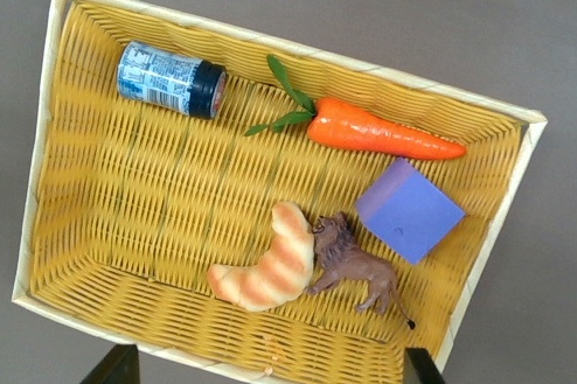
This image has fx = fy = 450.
The striped croissant-shaped toy lies roughly 9.8 inches from the fingertips.
